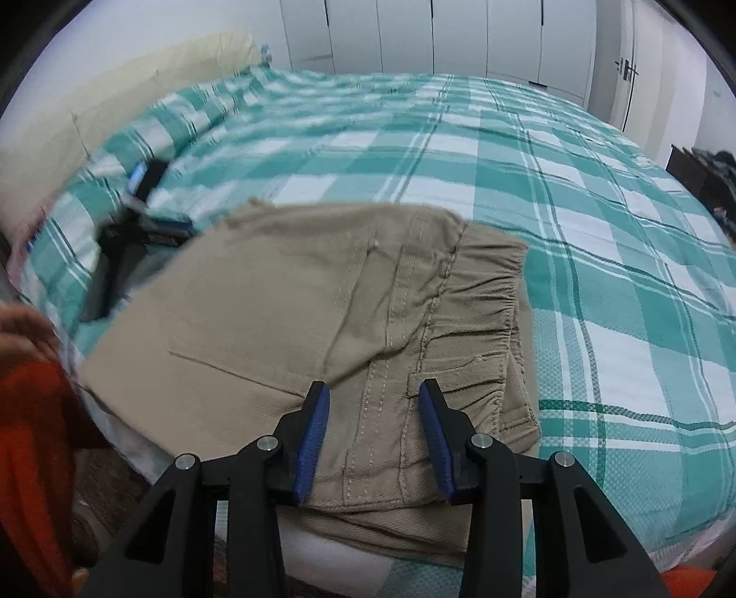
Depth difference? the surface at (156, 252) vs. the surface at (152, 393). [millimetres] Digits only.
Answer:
146
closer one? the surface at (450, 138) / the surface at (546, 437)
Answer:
surface at (546, 437)
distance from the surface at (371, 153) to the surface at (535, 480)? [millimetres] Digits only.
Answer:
421
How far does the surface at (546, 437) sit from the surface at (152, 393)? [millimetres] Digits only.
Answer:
220
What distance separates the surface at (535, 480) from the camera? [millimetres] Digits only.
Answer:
62
